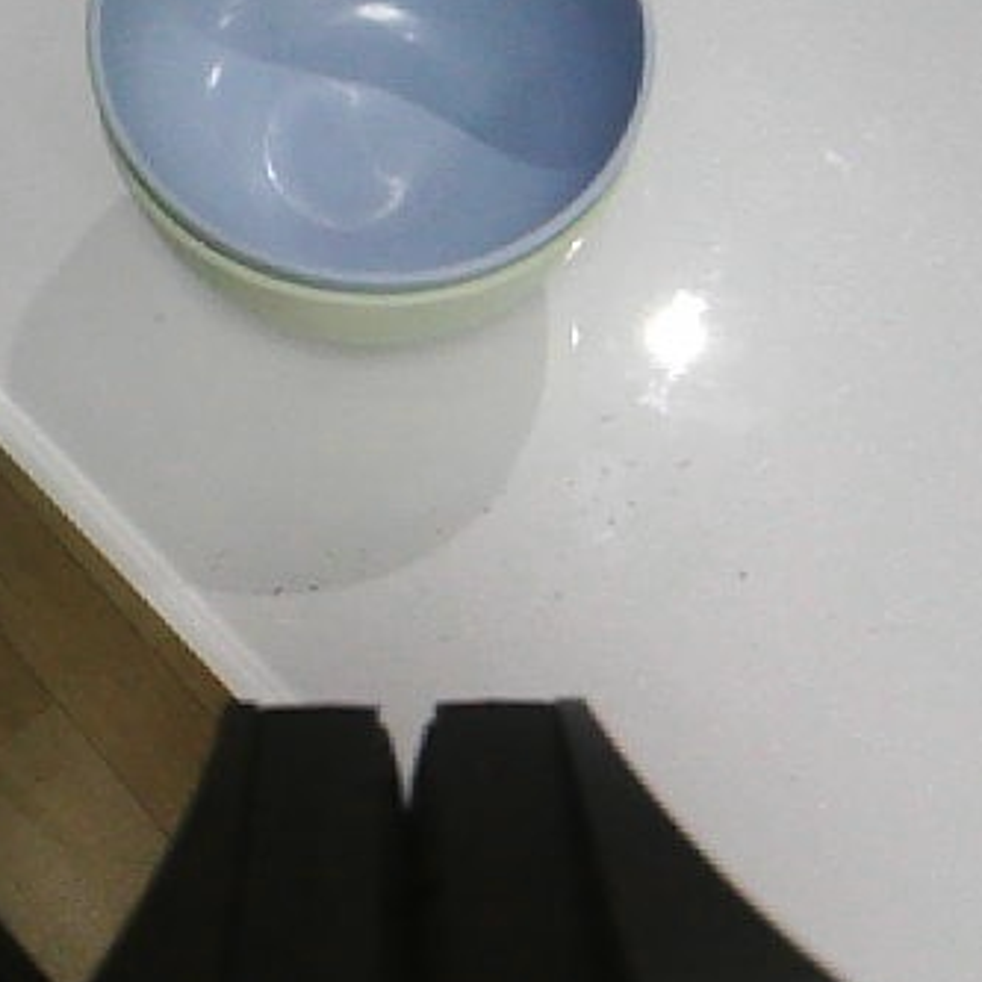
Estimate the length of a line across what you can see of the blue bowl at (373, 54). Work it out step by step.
True span ≈ 13.4 cm
Edge pixels: (89, 47), (647, 47)
Span in pixels = 647 - 89 = 558 px
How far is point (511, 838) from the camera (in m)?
0.10
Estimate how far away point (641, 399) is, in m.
0.39
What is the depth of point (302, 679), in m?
0.35
